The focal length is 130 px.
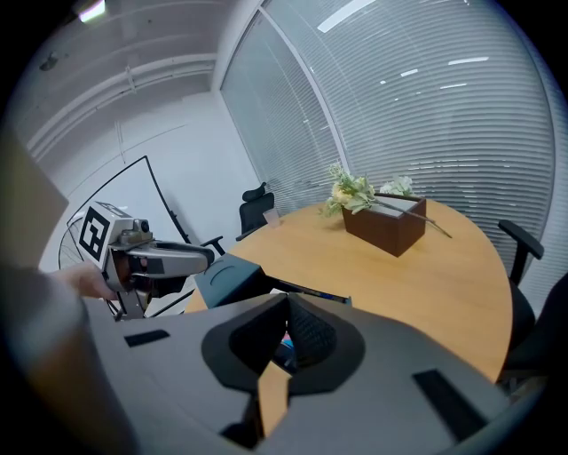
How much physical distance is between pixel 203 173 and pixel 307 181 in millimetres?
1153

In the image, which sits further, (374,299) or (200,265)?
(374,299)

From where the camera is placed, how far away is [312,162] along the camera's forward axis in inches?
35.15

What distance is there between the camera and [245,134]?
130.2cm

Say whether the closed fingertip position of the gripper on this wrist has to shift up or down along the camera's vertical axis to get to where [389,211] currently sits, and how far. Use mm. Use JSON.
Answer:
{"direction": "up", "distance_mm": 87}

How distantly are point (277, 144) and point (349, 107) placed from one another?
67.8 centimetres

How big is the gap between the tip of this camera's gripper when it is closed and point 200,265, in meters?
0.114

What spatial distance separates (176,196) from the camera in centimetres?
120.1

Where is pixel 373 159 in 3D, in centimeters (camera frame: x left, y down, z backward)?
(-45.6, -35.0, -58.3)

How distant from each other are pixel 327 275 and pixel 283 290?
4.20 inches

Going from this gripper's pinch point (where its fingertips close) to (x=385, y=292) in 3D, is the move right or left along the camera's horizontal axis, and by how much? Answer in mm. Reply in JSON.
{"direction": "right", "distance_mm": 184}

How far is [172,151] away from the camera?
1100mm

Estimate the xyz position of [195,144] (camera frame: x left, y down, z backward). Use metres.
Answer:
(1.021, -0.935, -1.213)

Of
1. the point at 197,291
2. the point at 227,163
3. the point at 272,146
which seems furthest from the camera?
the point at 227,163

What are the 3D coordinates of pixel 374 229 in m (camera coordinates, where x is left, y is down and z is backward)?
(-0.215, 0.007, -0.291)

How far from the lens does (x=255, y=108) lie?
985mm

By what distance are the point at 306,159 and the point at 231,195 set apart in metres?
0.980

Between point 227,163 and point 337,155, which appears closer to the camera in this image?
point 337,155

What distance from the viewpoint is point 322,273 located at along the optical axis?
0.306 meters

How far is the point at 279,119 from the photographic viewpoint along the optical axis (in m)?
0.888

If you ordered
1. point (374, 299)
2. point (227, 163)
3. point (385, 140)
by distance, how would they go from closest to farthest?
point (374, 299) → point (385, 140) → point (227, 163)

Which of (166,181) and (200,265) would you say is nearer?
(200,265)

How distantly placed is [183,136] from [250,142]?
2.634ft

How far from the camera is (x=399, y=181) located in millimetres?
371

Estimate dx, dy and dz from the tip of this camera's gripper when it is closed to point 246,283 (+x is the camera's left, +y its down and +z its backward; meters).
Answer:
(0.082, 0.075, -0.177)

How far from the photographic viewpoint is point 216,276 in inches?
13.38

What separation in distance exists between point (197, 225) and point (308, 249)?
4.640ft
